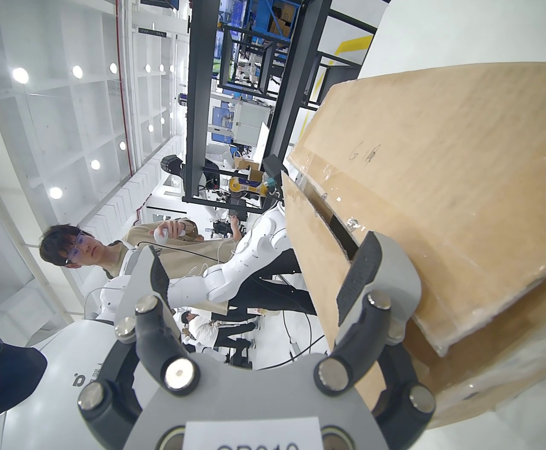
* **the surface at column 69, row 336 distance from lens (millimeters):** 385
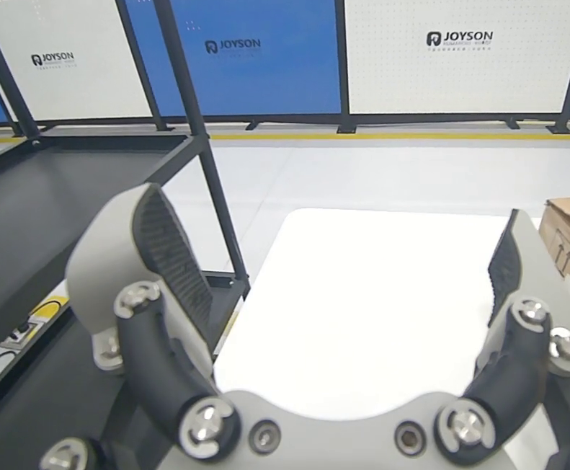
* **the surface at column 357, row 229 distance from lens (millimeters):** 514
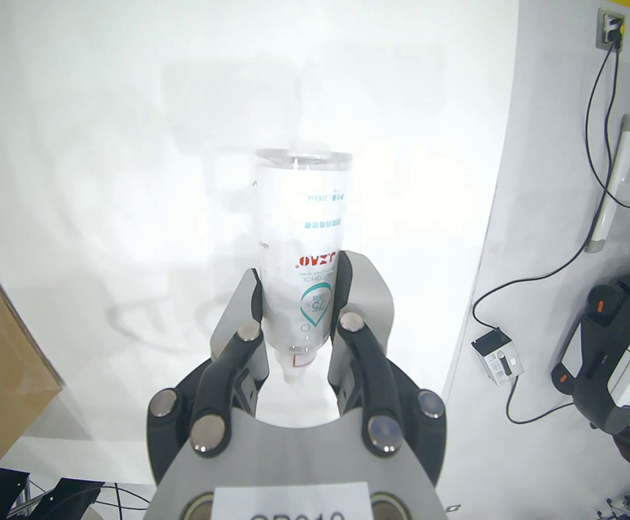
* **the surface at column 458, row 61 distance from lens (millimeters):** 115
